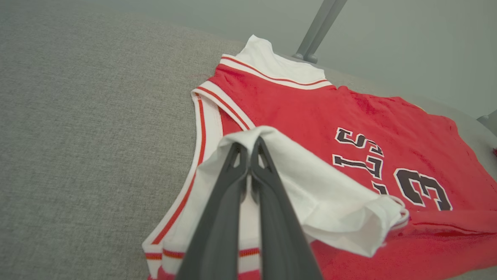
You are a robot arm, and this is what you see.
If I'm looking through this camera, how far away is the spot at pixel (176,62)?
[1] 0.357 meters
[2] 0.222 meters
[3] 0.575 meters
[2] 0.222 meters
Estimate the distance from the camera to the spot at pixel (183,33).
[1] 0.269 meters
[2] 0.163 meters
[1] 0.269 meters
Find the distance between the spot at pixel (265,33) and the camera.
[1] 0.568 meters
[2] 1.223 meters
[1] 0.568 meters
Work out how far the spot at pixel (76,77) is from the camera's viewpoint.
[1] 0.041 meters
[2] 0.084 meters
[3] 0.170 meters
[3] 0.170 meters
At what distance from the camera does the spot at pixel (353,131) appear?
[1] 0.106 meters
[2] 0.481 meters
[3] 0.226 meters
[4] 0.050 meters
[3] 0.226 meters
